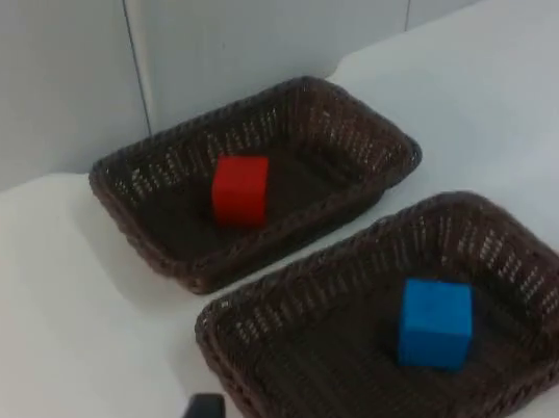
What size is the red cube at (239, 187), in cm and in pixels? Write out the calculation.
Physical size ≈ 6.7 cm
Endpoints: (237, 224), (241, 156)
Size in the image = √((241 - 237)² + (224 - 156)²) = 68 px
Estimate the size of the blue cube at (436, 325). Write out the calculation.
Physical size ≈ 6.9 cm
Endpoints: (432, 367), (441, 281)
Size in the image = √((441 - 432)² + (367 - 281)²) = 86 px
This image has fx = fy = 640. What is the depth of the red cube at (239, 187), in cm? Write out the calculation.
Distance from the camera = focal length × physical size / size in the image = 640 × 6.7 / 68 = 63.1 cm
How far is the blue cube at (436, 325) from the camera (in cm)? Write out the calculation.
Distance from the camera = focal length × physical size / size in the image = 640 × 6.9 / 86 = 51.3 cm
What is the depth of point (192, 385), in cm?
53.5
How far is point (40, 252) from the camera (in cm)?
65.3
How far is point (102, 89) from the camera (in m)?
0.704
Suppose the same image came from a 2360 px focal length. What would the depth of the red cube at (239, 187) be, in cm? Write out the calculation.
Distance from the camera = focal length × physical size / size in the image = 2360 × 6.7 / 68 = 232.5 cm
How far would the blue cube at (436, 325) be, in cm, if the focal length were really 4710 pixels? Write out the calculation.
Distance from the camera = focal length × physical size / size in the image = 4710 × 6.9 / 86 = 377.9 cm
